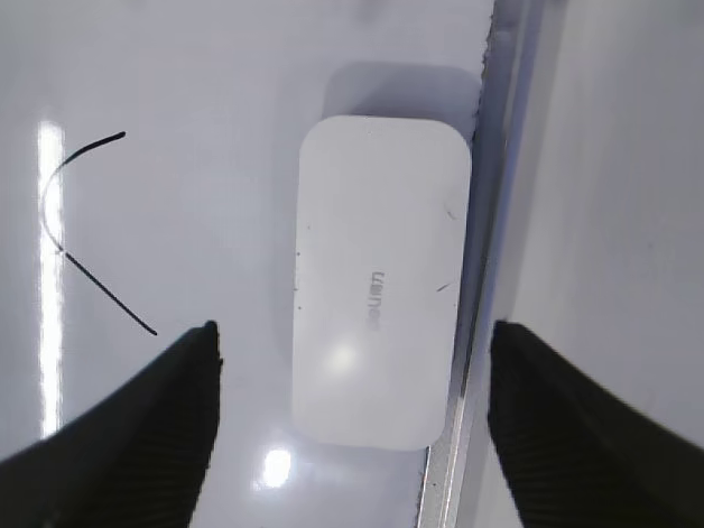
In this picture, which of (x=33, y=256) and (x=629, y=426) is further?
(x=33, y=256)

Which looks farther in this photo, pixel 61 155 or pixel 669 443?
pixel 61 155

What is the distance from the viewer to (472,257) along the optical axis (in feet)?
0.78

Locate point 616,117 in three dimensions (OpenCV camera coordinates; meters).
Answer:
(0.104, -0.058, 0.216)

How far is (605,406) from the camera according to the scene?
0.275ft

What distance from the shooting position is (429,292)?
0.21 meters

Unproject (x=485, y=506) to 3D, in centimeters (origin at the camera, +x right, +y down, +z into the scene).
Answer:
(6.6, 11.9, 27.7)

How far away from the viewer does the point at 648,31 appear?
20.6 centimetres

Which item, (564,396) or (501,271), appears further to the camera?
(501,271)

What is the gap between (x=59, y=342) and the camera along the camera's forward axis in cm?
26.3

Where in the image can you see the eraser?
[377, 284]

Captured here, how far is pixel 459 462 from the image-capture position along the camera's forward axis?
27.0 centimetres

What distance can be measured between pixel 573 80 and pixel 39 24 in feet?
0.70

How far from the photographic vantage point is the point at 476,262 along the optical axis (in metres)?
0.24

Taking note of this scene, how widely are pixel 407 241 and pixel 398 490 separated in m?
0.14

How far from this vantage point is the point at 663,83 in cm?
21.1

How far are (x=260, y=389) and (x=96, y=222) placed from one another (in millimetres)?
105

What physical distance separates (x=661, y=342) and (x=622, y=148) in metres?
0.09
